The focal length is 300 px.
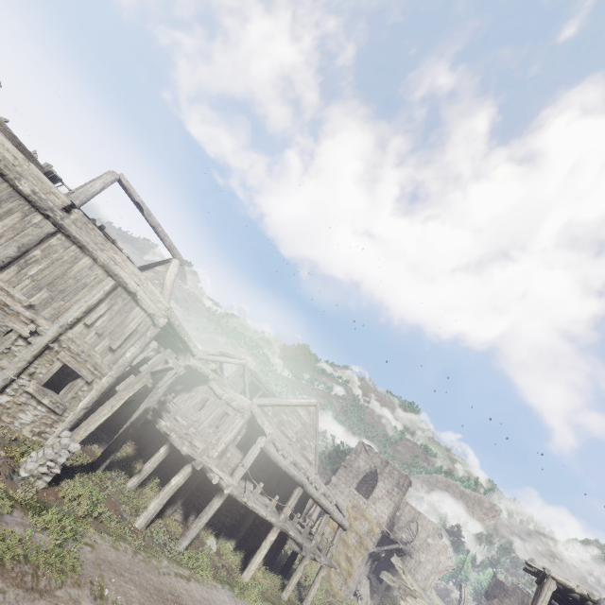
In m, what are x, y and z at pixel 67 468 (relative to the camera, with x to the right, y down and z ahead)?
(-7.78, 5.50, 10.02)

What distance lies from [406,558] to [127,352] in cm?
4859

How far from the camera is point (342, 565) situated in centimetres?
2606

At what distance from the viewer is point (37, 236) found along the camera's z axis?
29.4ft

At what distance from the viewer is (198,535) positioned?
47.4 feet

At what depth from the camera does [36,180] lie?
884 centimetres

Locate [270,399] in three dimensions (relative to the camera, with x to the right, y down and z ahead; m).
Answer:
(-1.83, 5.60, 17.47)

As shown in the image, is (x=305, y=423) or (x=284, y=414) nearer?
(x=284, y=414)

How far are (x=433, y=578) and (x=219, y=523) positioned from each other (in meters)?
42.5

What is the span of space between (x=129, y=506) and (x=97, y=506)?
2.25 metres

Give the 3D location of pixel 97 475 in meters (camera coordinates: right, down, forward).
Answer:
(-7.45, 6.31, 11.01)

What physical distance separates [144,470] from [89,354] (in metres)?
5.81

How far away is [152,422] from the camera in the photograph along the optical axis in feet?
48.5

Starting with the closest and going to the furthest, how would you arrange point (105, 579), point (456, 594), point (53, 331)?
point (105, 579), point (53, 331), point (456, 594)

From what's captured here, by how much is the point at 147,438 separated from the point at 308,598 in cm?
1359

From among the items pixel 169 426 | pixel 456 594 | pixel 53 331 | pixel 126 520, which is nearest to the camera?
pixel 53 331

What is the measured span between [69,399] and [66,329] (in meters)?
2.46

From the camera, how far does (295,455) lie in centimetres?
1759

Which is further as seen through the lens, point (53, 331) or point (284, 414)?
point (284, 414)

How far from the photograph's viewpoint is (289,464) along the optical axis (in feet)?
51.4

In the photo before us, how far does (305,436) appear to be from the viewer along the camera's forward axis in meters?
19.7

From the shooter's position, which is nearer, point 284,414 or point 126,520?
point 126,520

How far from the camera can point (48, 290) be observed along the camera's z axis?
9.45 m
